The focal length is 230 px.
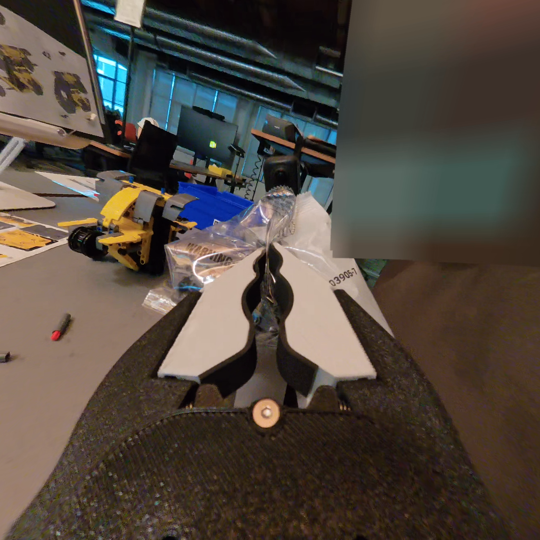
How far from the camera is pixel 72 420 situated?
153 mm

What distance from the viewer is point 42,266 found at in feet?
0.916

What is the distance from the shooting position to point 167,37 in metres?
4.786

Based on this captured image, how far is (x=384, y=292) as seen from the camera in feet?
0.901

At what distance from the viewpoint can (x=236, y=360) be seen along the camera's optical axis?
6.8 cm

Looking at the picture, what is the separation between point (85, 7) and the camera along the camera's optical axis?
478.1 centimetres

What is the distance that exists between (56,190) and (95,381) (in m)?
0.570

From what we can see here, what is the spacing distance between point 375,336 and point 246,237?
0.104m

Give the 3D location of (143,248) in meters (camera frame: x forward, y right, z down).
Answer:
(0.318, -0.177, -0.030)

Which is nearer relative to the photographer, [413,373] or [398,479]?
[398,479]

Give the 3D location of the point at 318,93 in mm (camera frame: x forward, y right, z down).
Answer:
(4620, 995, -3593)

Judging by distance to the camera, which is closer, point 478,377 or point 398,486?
point 398,486

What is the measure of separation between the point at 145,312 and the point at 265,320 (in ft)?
0.626

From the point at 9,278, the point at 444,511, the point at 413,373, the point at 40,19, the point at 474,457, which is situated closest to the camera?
the point at 444,511

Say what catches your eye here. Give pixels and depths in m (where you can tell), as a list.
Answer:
- blue bin [213, 204]: 0.592 m
- red-tipped black rod [60, 326]: 0.205 m
- clear plastic bag [222, 242]
- grey table [58, 409]: 0.156 m

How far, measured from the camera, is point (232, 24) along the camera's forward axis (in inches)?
157.78

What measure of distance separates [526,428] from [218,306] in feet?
0.566

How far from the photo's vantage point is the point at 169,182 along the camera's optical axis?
9.211 ft
